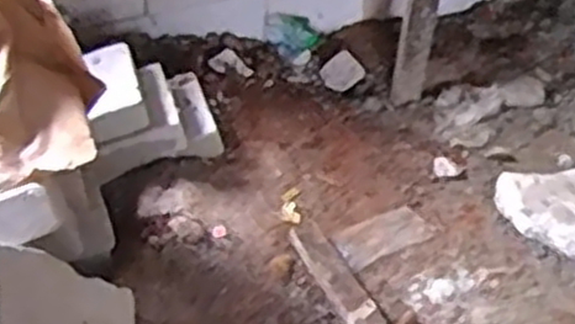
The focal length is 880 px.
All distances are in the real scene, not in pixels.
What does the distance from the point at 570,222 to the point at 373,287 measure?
1.323 feet

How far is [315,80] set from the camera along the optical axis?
207.0 cm

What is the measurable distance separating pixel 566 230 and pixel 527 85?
431 mm

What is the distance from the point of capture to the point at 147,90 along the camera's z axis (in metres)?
1.639

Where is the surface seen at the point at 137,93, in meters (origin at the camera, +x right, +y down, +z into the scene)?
(-0.280, -0.129, 1.629)

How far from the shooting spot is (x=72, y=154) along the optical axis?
1282mm

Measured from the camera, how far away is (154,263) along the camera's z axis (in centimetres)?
156.7

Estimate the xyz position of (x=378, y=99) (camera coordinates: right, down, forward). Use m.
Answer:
(0.207, -0.146, 2.069)

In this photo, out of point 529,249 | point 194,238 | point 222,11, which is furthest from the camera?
point 222,11

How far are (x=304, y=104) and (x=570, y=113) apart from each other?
1.900 feet

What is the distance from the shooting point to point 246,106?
194.0 cm

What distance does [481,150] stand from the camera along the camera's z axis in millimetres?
1937

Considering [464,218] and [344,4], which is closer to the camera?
[464,218]

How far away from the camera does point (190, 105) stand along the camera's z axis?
5.913 ft

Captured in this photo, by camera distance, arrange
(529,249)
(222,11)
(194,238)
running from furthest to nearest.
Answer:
(222,11) → (529,249) → (194,238)

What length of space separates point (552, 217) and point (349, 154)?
1.394ft

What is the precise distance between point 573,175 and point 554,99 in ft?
0.866

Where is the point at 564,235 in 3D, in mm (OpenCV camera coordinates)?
(523, 140, 1749)

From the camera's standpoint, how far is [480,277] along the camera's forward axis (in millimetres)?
1727

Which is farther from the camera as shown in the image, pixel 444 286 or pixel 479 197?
pixel 479 197

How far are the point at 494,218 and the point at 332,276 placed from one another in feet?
1.296

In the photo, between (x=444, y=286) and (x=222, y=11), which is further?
(x=222, y=11)

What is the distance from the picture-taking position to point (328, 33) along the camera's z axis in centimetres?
215.3
